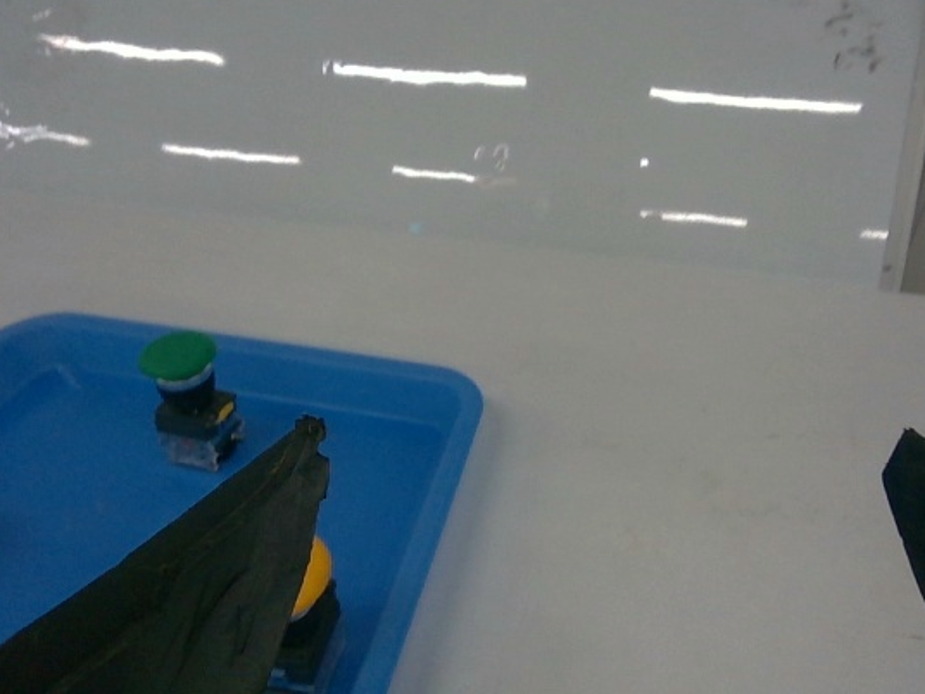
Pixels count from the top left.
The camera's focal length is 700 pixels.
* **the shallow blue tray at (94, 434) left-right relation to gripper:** left
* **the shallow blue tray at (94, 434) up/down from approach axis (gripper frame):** down: 0.208 meters
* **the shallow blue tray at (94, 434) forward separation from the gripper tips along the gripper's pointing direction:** 0.238 meters
